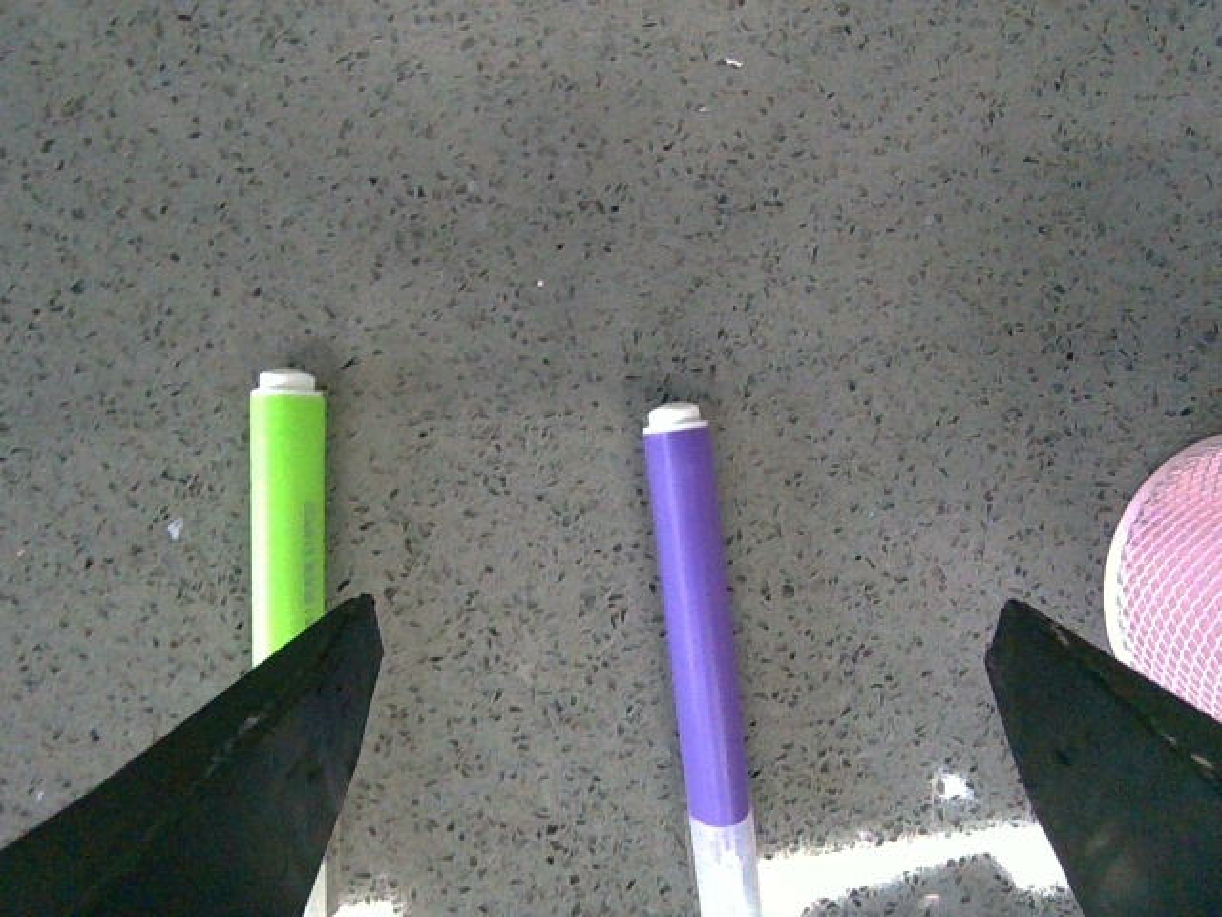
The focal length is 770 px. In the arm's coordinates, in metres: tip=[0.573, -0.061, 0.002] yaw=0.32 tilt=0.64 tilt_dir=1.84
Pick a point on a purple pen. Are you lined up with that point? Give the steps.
Purple pen: at (684, 511)
Spot straight below the gripper: (627, 597)
Offset right in the picture ≈ 0.012 m
Offset up in the picture ≈ 0.020 m
Picture right, in the arm's axes = (cos(yaw), sin(yaw)) = (cos(0.32), sin(0.32)) = (0.949, 0.315)
Picture up, in the arm's axes = (-sin(yaw), cos(yaw)) = (-0.315, 0.949)
Move = offset right * picture right + offset up * picture up = 0.012 * (0.949, 0.315) + 0.020 * (-0.315, 0.949) = (0.005, 0.023) m
Target = tip + move = (0.573, -0.061) + (0.005, 0.023) = (0.578, -0.038) m
Length of the move = sqrt(0.005^2 + 0.023^2) = 0.024 m
Lined up (within 0.02 m)? 0.024 >= 0.02, so no
